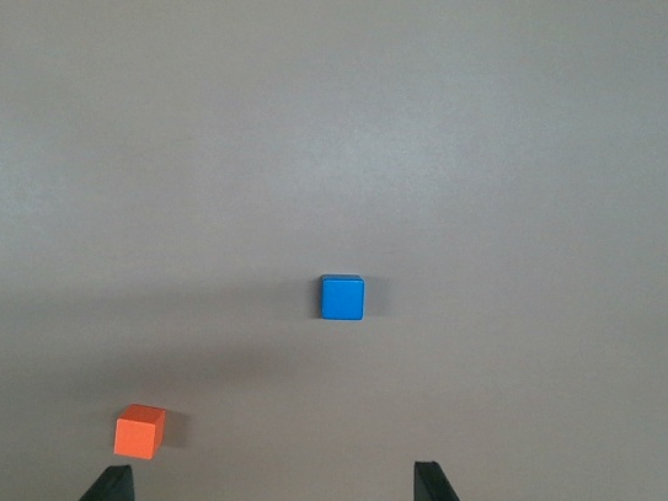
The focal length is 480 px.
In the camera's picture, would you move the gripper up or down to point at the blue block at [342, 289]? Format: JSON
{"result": "up"}
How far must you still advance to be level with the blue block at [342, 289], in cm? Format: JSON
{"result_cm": 41.2}
